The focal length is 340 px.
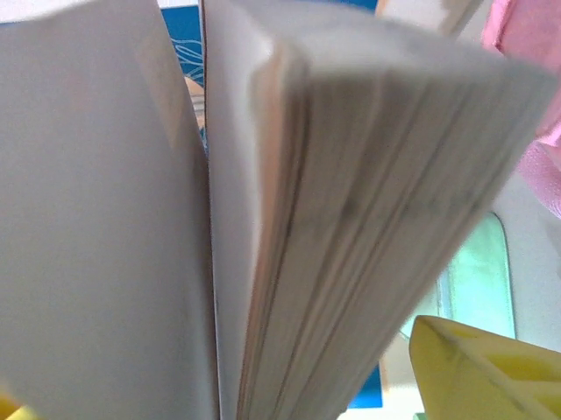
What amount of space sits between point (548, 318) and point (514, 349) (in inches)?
15.89

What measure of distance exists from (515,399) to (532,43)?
13.10 inches

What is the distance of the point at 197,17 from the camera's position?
0.51 metres

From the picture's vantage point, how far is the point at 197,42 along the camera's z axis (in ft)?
1.84

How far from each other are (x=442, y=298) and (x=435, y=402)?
1.319ft

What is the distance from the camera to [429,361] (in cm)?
8.3

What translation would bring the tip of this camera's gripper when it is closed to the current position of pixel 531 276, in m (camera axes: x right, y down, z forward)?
(0.295, 0.045, 0.304)

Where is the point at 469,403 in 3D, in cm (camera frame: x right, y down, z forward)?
(3.7, 3.8, 6.6)

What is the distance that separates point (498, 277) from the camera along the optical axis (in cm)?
43.8

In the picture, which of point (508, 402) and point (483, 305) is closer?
point (508, 402)

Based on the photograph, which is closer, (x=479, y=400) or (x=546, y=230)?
(x=479, y=400)

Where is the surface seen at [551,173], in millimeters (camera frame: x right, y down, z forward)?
(214, -27, 266)

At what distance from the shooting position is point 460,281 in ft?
1.44

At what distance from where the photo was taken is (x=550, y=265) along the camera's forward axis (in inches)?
14.40

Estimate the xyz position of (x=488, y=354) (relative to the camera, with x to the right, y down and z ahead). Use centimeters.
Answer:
(4.3, 3.0, 7.0)

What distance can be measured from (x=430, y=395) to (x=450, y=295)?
15.90 inches

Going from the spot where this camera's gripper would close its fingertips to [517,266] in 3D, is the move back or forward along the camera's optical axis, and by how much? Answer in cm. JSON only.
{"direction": "forward", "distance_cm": 32.9}

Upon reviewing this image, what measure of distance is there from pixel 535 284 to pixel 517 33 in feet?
0.90

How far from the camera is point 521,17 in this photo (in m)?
0.29

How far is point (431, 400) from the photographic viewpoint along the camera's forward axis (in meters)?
0.08

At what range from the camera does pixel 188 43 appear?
562mm

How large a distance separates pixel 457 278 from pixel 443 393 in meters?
0.41

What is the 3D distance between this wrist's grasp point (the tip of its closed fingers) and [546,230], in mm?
399
